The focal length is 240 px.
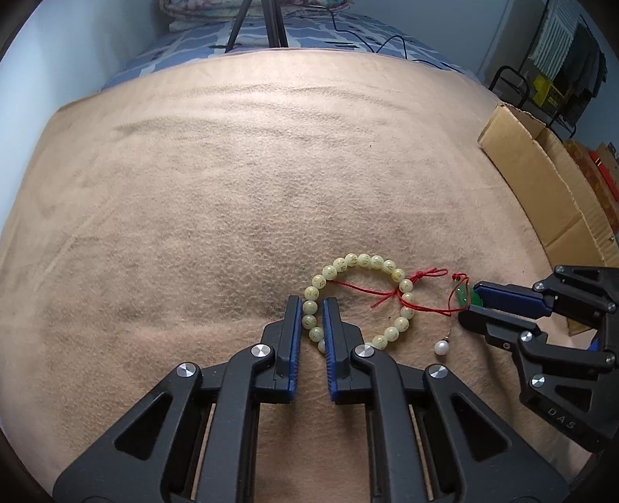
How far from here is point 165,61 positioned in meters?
0.316

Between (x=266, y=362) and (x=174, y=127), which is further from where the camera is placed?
(x=174, y=127)

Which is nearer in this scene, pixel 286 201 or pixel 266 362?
pixel 266 362

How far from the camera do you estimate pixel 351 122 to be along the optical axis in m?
0.197

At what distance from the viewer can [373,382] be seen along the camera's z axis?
0.214 ft

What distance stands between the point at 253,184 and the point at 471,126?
0.296 metres

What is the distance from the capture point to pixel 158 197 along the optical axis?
14.4cm

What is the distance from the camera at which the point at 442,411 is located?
1.94 inches

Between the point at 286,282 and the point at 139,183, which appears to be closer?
the point at 286,282

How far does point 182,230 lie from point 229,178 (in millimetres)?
49

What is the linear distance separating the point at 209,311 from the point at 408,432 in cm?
10.5

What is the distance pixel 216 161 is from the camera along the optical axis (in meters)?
0.163

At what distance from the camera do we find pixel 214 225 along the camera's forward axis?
0.452 feet

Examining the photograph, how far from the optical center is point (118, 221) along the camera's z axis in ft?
0.433

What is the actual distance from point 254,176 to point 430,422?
0.542 ft

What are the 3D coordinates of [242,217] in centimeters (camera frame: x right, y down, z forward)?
(-4.0, -2.1, 14.2)

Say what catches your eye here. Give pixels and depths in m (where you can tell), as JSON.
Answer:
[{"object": "bed", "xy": [216, 184], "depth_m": 0.152}, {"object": "pale bead bracelet", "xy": [364, 301]}]

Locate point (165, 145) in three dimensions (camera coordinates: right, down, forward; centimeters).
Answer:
(-12.5, -9.1, 16.8)
